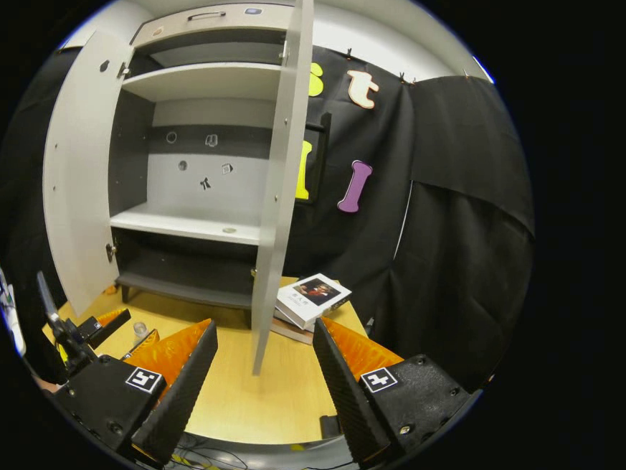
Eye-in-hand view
Q: depth of the wooden desk near (x=239, y=396)
(Unit: millimeters)
A: 316
Q: depth of the point at (x=340, y=269)
(Unit: millimeters)
A: 1210
Q: depth of the point at (x=186, y=232)
(Unit: millimeters)
A: 411
Q: depth of the point at (x=178, y=115)
(Unit: millimeters)
A: 489
Q: depth of the point at (x=305, y=344)
(Unit: millimeters)
A: 547
Q: depth of the point at (x=326, y=212)
(Unit: millimeters)
A: 1062
Q: Can you tell me whether the point at (x=430, y=217) or the point at (x=368, y=324) is closer to the camera?
A: point at (x=430, y=217)
Q: distance from the wooden desk near (x=239, y=396) to the point at (x=178, y=115) (millimeters)?
A: 915
